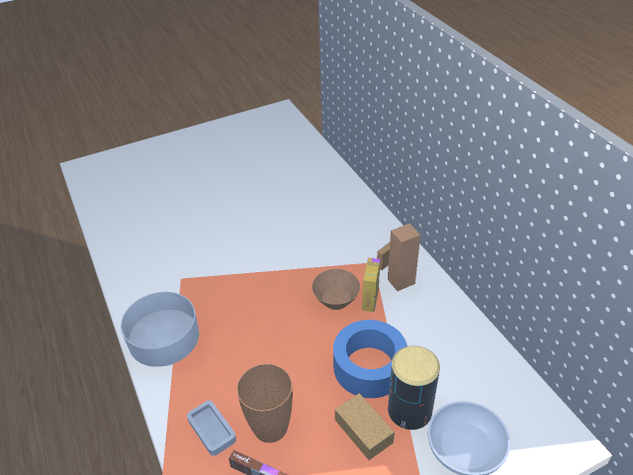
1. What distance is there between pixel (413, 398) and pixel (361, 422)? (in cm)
9.0cm
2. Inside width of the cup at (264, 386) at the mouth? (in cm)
7.4cm
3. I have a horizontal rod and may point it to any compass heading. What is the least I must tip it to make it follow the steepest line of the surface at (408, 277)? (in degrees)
90 degrees
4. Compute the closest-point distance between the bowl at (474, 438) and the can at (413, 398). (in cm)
0.5cm
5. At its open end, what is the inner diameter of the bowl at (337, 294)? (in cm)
8.1cm
